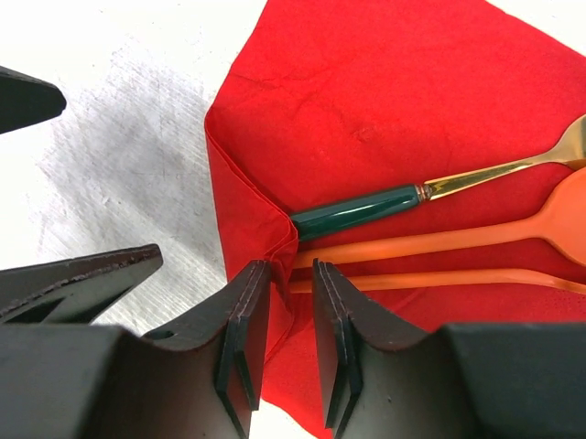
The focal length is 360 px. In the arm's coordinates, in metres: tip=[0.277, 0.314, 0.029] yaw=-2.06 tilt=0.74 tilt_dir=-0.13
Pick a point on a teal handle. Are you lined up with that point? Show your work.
Teal handle: pixel (314, 223)
Where the gripper would land, going straight down: (292, 256)
Error right in the picture ~ 0.009 m
Error up in the picture ~ 0.015 m
Picture right, in the arm's axes = (cos(yaw), sin(yaw)) = (cos(-2.06), sin(-2.06)) = (-0.470, -0.883)
Picture up, in the arm's axes = (-sin(yaw), cos(yaw)) = (0.883, -0.470)
Move = error right * picture right + error up * picture up = 0.009 * (-0.470, -0.883) + 0.015 * (0.883, -0.470) = (0.009, -0.015) m
New position = tip + move = (0.277, 0.314) + (0.009, -0.015) = (0.286, 0.299) m
Distance to move = sqrt(0.009**2 + (-0.015)**2) = 0.017 m
Lined up (within 0.02 m)? 0.017 < 0.02, so yes
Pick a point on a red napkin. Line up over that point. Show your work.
Red napkin: pixel (349, 98)
Where the gripper would land, going straight down: (292, 256)
Error right in the picture ~ 0.021 m
Error up in the picture ~ 0.068 m
Picture right, in the arm's axes = (cos(yaw), sin(yaw)) = (cos(-2.06), sin(-2.06)) = (-0.470, -0.883)
Picture up, in the arm's axes = (-sin(yaw), cos(yaw)) = (0.883, -0.470)
Move = error right * picture right + error up * picture up = 0.021 * (-0.470, -0.883) + 0.068 * (0.883, -0.470) = (0.050, -0.051) m
New position = tip + move = (0.277, 0.314) + (0.050, -0.051) = (0.327, 0.263) m
Distance to move = sqrt(0.050**2 + (-0.051)**2) = 0.071 m
Already lined up (within 0.02 m)? 0.071 >= 0.02, so no
